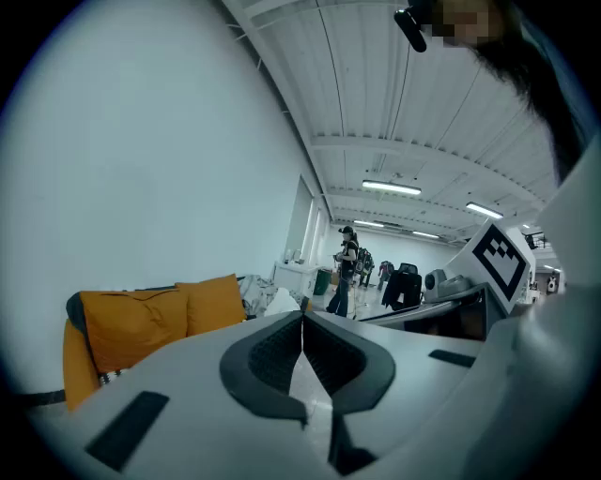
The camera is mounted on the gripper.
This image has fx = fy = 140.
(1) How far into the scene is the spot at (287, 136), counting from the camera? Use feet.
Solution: 5.4 feet
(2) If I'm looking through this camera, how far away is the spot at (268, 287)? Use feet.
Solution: 4.5 feet
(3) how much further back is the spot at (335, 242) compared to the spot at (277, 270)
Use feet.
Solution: 9.7 feet
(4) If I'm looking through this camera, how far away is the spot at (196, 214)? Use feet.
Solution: 2.5 feet
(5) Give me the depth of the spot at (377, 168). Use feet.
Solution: 7.7 feet
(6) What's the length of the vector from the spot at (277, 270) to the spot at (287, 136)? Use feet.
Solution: 6.1 feet
